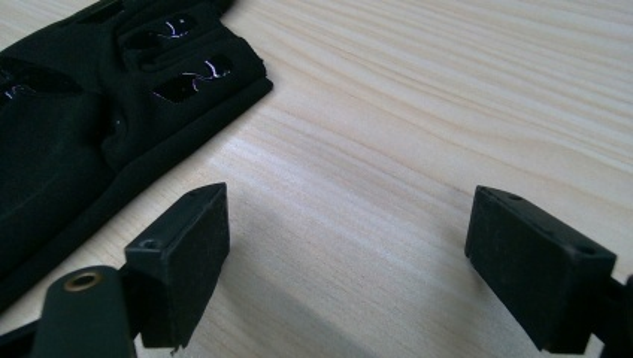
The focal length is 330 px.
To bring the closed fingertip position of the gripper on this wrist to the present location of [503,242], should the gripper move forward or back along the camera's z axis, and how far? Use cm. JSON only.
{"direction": "back", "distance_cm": 3.7}

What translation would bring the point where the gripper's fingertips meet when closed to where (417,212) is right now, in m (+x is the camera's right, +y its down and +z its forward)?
(0.027, 0.005, 0.002)

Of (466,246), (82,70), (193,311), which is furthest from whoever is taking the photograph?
(82,70)

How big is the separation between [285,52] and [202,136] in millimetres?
58

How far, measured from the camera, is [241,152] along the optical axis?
12.6 cm

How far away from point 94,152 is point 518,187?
15.5 centimetres

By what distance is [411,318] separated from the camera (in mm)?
99

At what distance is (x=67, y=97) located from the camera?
122 mm

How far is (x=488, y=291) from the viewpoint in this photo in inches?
4.02

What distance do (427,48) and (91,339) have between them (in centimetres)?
16.1

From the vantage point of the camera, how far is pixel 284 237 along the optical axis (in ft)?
0.361

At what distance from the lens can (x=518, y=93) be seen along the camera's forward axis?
0.459 ft

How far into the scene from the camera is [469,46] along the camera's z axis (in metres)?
0.154

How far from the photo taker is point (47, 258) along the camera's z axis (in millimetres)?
105

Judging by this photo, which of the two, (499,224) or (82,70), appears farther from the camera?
(82,70)

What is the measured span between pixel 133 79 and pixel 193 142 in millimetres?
33

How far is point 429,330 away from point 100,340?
0.086m

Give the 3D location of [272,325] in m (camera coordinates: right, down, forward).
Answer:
(-0.013, 0.044, 0.098)

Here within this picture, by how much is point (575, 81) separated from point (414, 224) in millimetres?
105

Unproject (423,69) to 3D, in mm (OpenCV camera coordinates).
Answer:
(49, -50, 147)

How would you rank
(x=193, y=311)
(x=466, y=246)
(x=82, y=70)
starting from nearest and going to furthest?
(x=193, y=311) < (x=466, y=246) < (x=82, y=70)

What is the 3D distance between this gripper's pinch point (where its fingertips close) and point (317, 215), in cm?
1.1

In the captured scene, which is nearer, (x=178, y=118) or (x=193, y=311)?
(x=193, y=311)

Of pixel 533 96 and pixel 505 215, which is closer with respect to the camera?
pixel 505 215

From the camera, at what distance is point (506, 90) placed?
0.141 meters

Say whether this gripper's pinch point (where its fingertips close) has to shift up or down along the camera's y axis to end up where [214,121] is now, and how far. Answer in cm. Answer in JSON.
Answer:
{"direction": "up", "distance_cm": 2.9}

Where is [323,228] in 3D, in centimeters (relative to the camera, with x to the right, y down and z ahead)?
(0.2, 1.7, 11.2)
